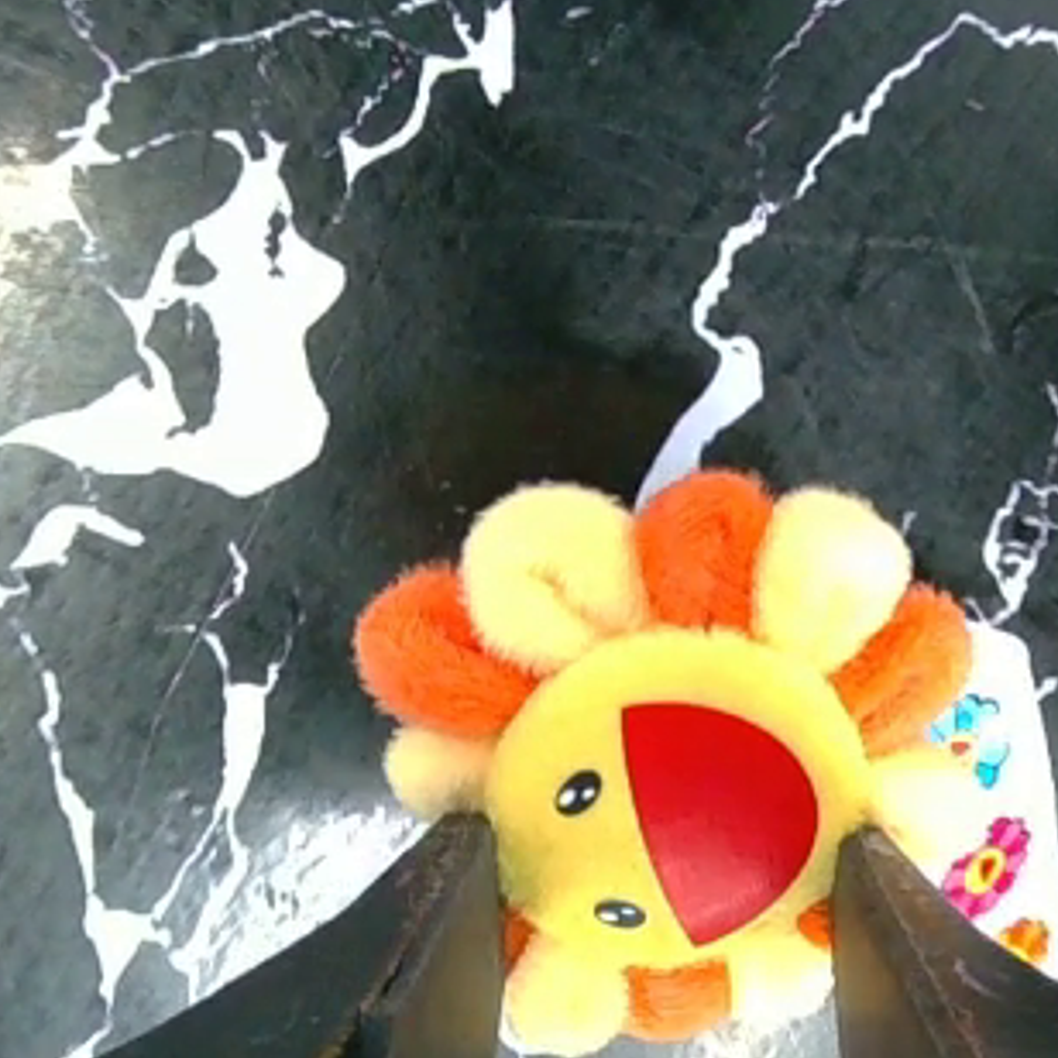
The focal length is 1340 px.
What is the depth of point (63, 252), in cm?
14.6
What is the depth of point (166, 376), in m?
0.153
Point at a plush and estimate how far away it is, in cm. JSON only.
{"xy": [685, 692], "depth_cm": 13.4}
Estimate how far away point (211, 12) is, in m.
0.143
